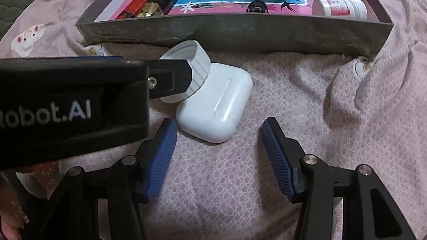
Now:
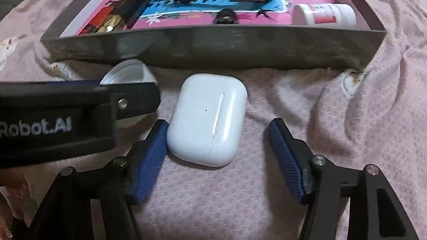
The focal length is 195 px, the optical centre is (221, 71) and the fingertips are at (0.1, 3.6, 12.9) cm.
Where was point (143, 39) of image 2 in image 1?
[181, 24]
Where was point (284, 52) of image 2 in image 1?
[305, 39]
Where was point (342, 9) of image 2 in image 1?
[356, 4]
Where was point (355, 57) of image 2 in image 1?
[366, 46]
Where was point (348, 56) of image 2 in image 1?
[359, 45]
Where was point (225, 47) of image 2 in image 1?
[256, 32]
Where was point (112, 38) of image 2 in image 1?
[151, 22]
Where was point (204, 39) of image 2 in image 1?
[238, 25]
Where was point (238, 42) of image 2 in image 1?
[268, 29]
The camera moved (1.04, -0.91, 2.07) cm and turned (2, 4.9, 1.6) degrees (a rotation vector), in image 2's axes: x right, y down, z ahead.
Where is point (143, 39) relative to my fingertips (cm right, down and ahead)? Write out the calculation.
Same point in image 1: (181, 24)
Lens distortion: too large to triangulate
Depth by eye ≈ 11.7 cm
Right of the camera ≈ -5.0 cm
Down from the camera ≈ -2.1 cm
From the fingertips = (right, down, depth) - fingertips = (-5.0, -2.1, 11.7) - (0.1, 3.6, 12.9) = (-5.1, -5.7, -1.2) cm
Between the fingers? no
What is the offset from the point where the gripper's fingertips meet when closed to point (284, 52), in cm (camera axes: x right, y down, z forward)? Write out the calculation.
Same point in image 1: (305, 39)
Lens distortion: small
Corrected for the turn = (305, 39) rotated by (-2, -4.9, -1.6) degrees = (285, 45)
Parallax in y = 45 - 52 = -7 px, too small to triangulate
Depth by eye ≈ 11.7 cm
Right of the camera ≈ 4.0 cm
Down from the camera ≈ -1.2 cm
From the fingertips = (right, down, depth) - fingertips = (4.0, -1.2, 11.7) - (0.1, 3.6, 12.9) = (3.9, -4.8, -1.2) cm
Between the fingers? no
